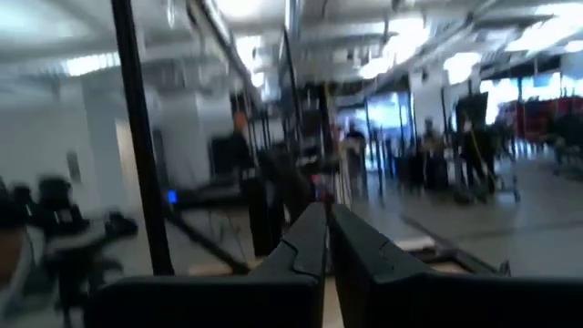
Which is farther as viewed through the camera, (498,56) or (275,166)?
(498,56)

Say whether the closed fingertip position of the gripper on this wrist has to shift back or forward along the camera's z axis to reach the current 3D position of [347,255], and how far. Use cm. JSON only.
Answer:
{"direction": "back", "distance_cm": 3.3}

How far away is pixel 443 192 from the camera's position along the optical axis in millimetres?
4532

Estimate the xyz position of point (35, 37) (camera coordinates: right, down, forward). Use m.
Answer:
(-3.067, -1.516, 3.486)

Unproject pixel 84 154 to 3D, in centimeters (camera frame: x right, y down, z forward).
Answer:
(-278.5, -14.7, 389.6)

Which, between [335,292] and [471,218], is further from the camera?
[471,218]

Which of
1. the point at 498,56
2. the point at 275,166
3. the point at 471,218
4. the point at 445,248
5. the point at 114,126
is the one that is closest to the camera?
the point at 275,166

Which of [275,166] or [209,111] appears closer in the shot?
[275,166]

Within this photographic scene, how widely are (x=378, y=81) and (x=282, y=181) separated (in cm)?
452.6

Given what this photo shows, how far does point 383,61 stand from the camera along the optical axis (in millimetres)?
4697

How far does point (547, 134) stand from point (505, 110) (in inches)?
30.53

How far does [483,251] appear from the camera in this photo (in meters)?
2.498

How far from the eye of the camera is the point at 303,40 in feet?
13.652

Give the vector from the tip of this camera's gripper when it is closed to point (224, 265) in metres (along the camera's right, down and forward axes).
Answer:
(-0.214, 0.274, 0.756)

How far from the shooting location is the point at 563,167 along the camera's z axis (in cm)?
465.1

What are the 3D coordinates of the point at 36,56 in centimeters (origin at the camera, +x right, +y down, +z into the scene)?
(-322.7, -136.1, 367.8)

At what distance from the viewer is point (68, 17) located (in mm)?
3394

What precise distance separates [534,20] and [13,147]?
7386mm

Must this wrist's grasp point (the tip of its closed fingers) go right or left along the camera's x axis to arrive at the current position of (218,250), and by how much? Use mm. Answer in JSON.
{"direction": "left", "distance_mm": 198}

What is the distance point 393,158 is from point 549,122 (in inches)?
101.56

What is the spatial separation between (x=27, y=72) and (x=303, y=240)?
5.126 meters

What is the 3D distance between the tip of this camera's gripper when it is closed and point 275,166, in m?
0.479

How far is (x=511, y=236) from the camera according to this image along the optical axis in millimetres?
2708

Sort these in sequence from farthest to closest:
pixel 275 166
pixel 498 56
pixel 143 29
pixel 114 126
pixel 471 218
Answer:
pixel 498 56 > pixel 114 126 > pixel 143 29 > pixel 471 218 > pixel 275 166

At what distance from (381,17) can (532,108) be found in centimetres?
296.2

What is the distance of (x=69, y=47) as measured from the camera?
3.689 metres

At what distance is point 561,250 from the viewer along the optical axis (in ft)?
7.610
